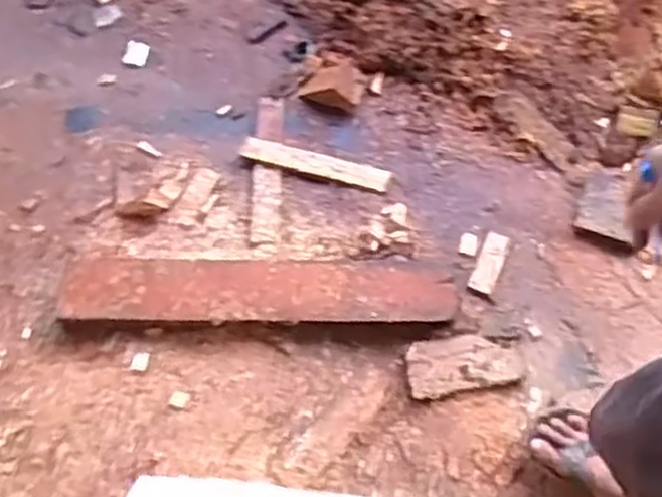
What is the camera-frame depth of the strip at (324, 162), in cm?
151.5
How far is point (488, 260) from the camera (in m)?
1.407
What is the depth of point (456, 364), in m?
1.283
